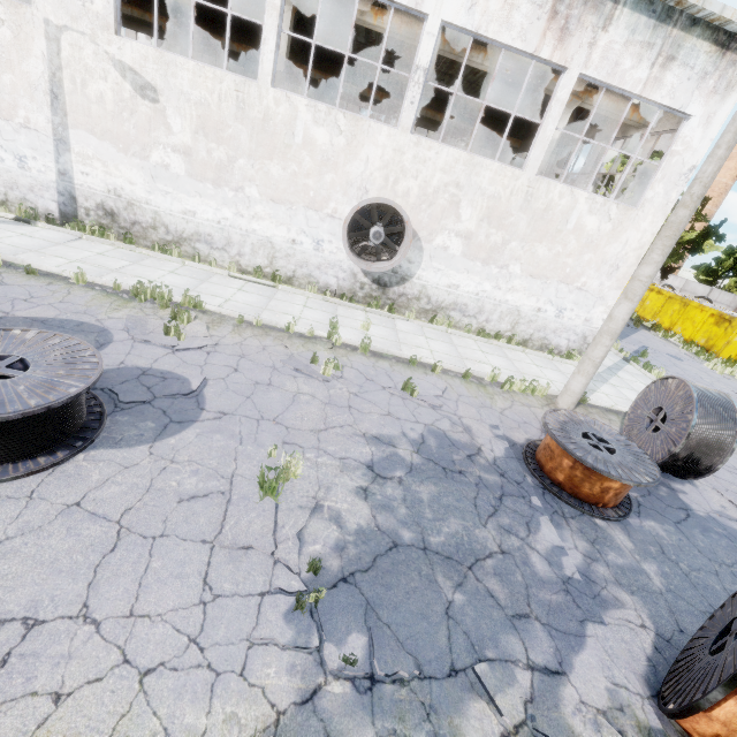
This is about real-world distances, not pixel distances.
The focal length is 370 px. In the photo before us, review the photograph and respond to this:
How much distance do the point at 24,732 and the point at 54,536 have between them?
5.39 ft

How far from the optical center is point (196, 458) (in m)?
5.11

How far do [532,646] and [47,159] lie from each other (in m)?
16.2

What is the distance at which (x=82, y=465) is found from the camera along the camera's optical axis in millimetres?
4531

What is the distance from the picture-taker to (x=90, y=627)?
126 inches

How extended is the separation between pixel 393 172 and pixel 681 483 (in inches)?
434

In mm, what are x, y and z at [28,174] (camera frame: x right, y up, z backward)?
(-10302, 5874, -11156)

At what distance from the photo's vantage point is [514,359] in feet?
40.8

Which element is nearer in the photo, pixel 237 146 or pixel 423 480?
pixel 423 480

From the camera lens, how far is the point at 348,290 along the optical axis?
13.0 metres

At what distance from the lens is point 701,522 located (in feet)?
23.3

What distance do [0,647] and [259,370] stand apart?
203 inches

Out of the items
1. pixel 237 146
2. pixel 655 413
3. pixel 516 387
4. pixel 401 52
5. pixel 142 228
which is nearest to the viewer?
pixel 655 413

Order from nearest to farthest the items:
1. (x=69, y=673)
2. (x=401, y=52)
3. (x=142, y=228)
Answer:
(x=69, y=673), (x=142, y=228), (x=401, y=52)

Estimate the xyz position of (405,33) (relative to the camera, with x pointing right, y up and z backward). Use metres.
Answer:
(1.22, 10.90, -12.01)

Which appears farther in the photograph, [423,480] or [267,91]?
[267,91]

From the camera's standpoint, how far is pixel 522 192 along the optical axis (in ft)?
38.1

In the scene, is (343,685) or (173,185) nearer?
(343,685)

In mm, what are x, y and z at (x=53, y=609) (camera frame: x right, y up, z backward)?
(-2759, -2114, -3229)

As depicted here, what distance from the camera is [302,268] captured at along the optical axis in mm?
12602

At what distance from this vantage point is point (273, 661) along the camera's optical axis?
3.33 meters

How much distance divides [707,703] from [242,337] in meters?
8.67

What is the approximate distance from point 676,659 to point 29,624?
670 centimetres
